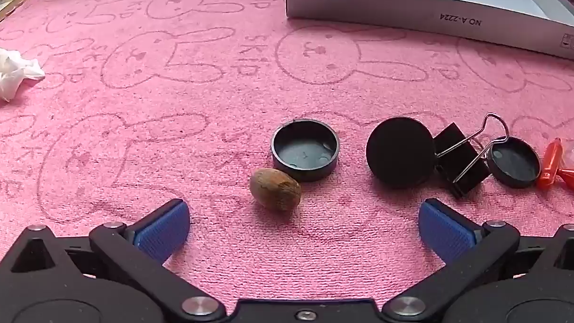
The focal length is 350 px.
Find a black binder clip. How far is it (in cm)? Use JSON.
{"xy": [459, 164], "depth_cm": 16.3}
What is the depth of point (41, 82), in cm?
23.4
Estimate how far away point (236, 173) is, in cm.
17.5
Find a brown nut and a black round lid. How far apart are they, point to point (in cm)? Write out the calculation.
Brown nut: pixel (275, 190), depth ≈ 14.9 cm
Black round lid: pixel (399, 147), depth ≈ 16.3 cm
Gap in the image plane ≈ 5.9 cm
Depth gap = 16.3 − 14.9 = 1.4 cm
Straight-line distance = √(gap in the image plane² + depth gap²) = √(5.9² + 1.4²) = 6.1 cm
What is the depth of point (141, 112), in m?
0.208
